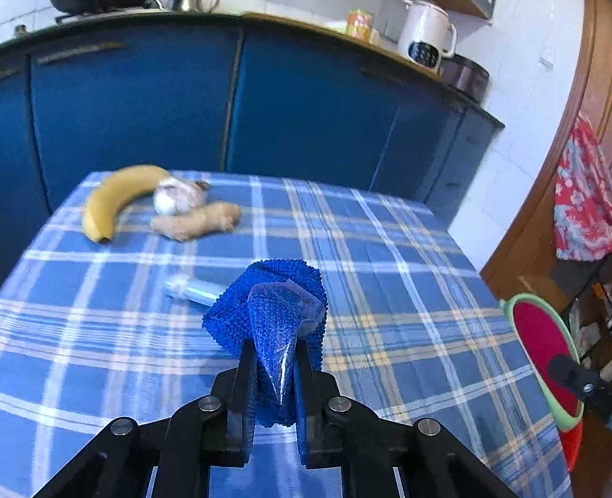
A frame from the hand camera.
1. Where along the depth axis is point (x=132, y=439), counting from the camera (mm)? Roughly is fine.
52
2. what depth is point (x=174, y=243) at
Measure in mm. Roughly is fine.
254
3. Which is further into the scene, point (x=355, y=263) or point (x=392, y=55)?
point (x=392, y=55)
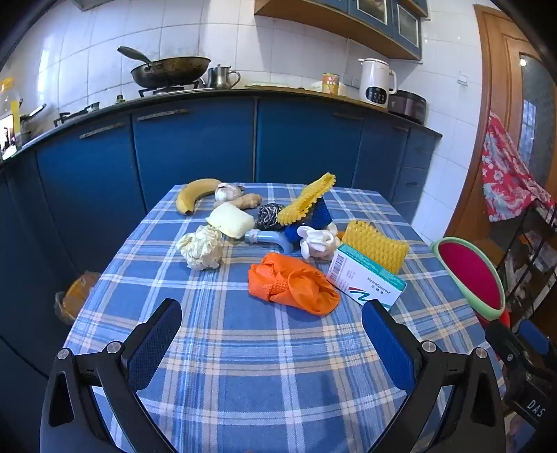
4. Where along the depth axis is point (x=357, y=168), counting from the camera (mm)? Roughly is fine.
880
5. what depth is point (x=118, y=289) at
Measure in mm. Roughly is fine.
221
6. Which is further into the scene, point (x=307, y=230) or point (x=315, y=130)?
point (x=315, y=130)
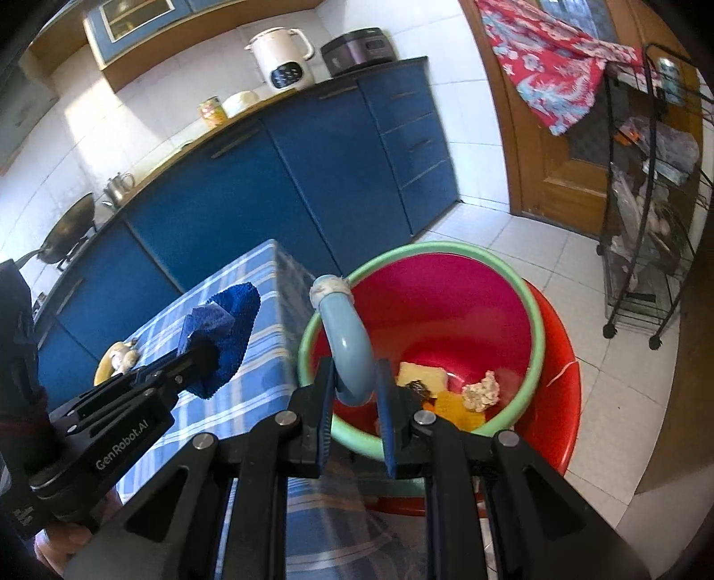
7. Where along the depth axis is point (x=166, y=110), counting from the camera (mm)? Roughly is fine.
755
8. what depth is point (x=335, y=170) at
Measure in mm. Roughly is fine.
838
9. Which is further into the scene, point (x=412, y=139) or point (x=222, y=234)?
point (x=412, y=139)
